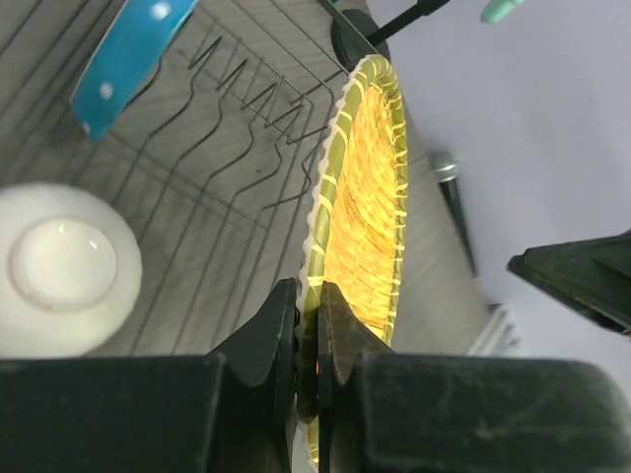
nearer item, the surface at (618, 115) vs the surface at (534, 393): The surface at (534, 393)
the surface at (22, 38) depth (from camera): 32.3 centimetres
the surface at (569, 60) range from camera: 55.3 centimetres
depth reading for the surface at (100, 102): 24.2 centimetres
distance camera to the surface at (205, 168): 41.1 centimetres
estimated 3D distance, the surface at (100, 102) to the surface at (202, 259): 18.0 centimetres
